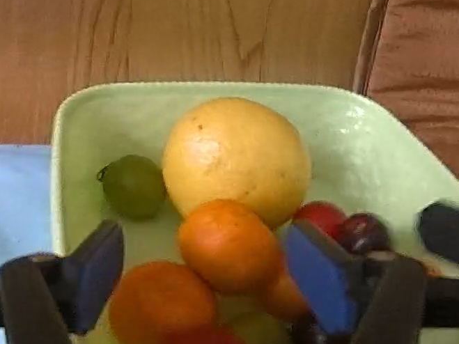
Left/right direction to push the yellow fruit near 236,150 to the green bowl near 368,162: right.
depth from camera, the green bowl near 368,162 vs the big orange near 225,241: farther
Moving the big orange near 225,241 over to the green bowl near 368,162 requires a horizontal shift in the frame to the right.
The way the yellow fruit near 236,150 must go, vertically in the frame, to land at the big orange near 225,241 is down.
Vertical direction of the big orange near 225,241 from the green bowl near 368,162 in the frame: down
